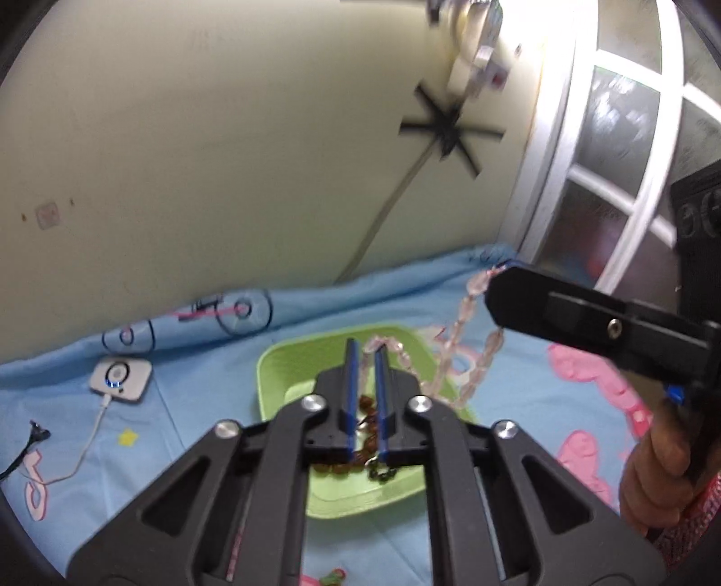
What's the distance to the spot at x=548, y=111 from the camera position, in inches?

approximately 14.8 in

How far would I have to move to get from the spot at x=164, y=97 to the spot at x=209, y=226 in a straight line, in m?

approximately 0.143 m

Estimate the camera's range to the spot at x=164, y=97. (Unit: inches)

approximately 5.9 in

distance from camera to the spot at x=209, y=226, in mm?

approximately 251 mm

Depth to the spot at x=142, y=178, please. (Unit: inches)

approximately 7.1 in

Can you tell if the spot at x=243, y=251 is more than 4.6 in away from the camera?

yes

